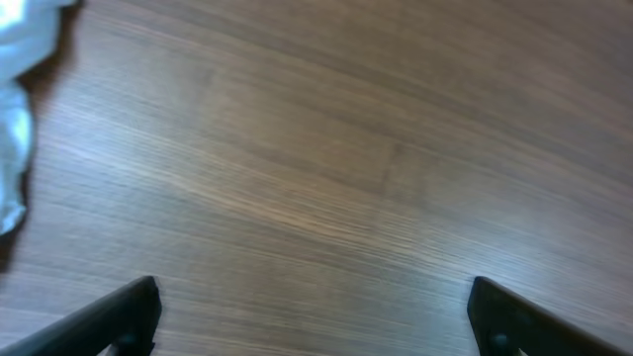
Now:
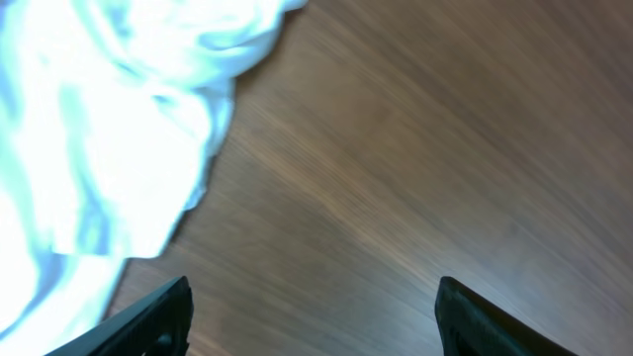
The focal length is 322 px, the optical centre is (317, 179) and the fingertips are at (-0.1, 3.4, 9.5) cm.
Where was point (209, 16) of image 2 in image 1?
out of view
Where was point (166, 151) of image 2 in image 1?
out of view
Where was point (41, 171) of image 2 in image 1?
out of view
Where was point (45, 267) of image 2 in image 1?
out of view
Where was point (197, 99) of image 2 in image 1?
out of view
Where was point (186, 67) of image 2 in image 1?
out of view
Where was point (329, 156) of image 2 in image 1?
[161, 133]
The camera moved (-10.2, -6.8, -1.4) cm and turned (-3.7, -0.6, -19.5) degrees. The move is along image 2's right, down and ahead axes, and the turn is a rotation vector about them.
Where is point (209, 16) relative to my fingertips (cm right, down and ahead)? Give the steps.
Match in image 1: out of view, so can't triangulate
Depth by eye ~ 16.9 cm
Right of the camera = (x - centre x) * depth / focal length = (209 - 317) * 16.9 / 322 = -5.7 cm
Down from the camera = (y - centre y) * depth / focal length = (16 - 179) * 16.9 / 322 = -8.6 cm
Offset = (right, down, depth) - fingertips = (-5.7, -8.6, 16.9) - (-0.1, 3.4, 9.5) = (-5.6, -12.0, 7.4) cm
Between the fingers? no
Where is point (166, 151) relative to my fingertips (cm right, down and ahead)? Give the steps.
Match in image 1: out of view, so can't triangulate
Depth by eye ~ 19.0 cm
Right of the camera = (x - centre x) * depth / focal length = (166 - 317) * 19.0 / 322 = -8.9 cm
Down from the camera = (y - centre y) * depth / focal length = (151 - 179) * 19.0 / 322 = -1.7 cm
Offset = (right, down, depth) - fingertips = (-8.9, -1.7, 19.0) - (-0.1, 3.4, 9.5) = (-8.8, -5.1, 9.5) cm
Between the fingers? no
